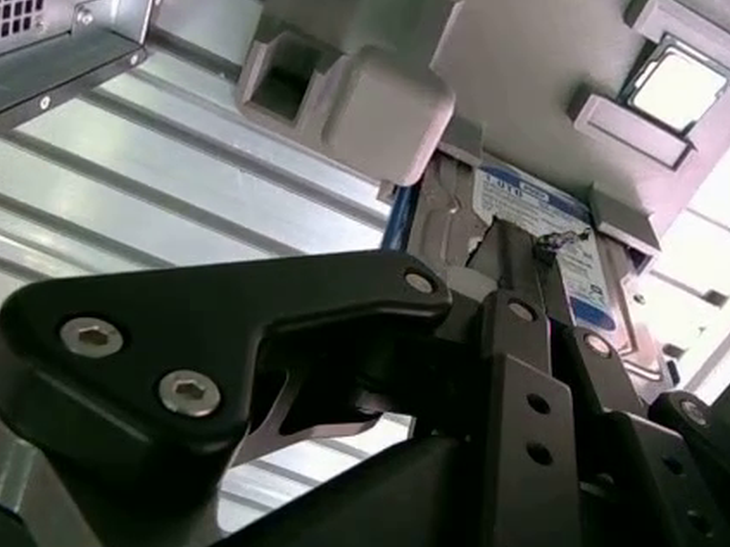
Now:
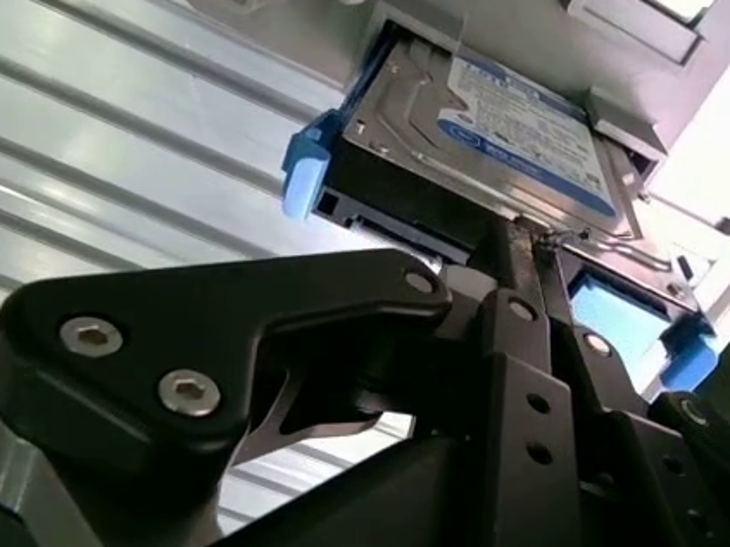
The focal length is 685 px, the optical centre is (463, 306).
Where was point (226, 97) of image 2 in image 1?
[270, 188]
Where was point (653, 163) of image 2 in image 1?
[648, 257]
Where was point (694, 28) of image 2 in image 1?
[684, 137]
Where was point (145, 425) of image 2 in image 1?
on the gripper
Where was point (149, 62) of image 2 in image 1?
[202, 159]
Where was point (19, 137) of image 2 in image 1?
[83, 220]
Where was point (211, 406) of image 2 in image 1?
on the gripper
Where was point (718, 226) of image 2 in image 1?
[707, 297]
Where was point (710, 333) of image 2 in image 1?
hidden
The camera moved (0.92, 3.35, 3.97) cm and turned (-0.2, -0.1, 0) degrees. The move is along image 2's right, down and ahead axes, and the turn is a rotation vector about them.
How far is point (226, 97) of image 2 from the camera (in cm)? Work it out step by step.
In image 1: (270, 188)
Lens distortion: small
Corrected for the turn = (270, 188) rotated by (0.2, 0.1, 0) degrees = (271, 186)
Parallax in y = 186 - 97 = 89 px
Pixels from centre = 186 - 306 = -120 px
Depth = (focal length * move down - pixels from centre * move ahead) / parallax = (685 * 3.35 - (-120) * 3.97) / 89 = (2294.75 - (-476.4)) / 89 = 2771.15 / 89 = 31.1 cm
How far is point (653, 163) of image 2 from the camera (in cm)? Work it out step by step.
In image 1: (648, 257)
Lens distortion: small
Corrected for the turn = (648, 257) rotated by (0.2, 0.1, 0) degrees = (649, 255)
Parallax in y = 255 - 163 = 92 px
Pixels from centre = 255 - 306 = -51 px
Depth = (focal length * move down - pixels from centre * move ahead) / parallax = (685 * 3.35 - (-51) * 3.97) / 92 = (2294.75 - (-202.47)) / 92 = 2497.22 / 92 = 27.1 cm
